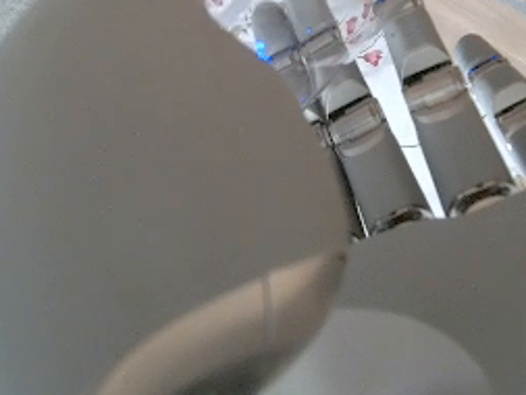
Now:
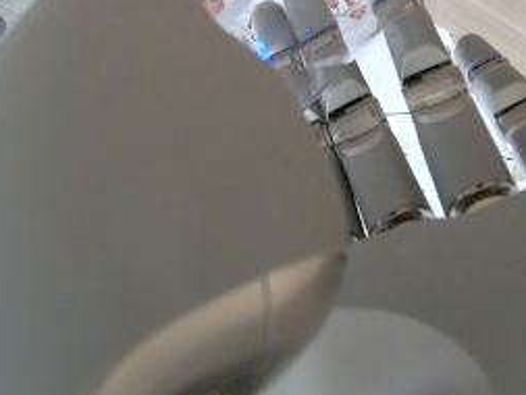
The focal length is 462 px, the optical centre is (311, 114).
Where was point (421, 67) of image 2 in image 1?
moved
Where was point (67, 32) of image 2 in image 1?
on the gripper
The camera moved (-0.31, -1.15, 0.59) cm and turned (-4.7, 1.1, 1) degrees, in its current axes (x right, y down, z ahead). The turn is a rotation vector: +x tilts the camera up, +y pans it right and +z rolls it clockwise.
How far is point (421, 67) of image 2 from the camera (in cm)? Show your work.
In image 1: it moved, so can't triangulate
Depth ≈ 13.0 cm
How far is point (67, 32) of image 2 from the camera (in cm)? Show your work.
In image 1: it moves with the camera, so can't triangulate
Depth ≈ 5.5 cm
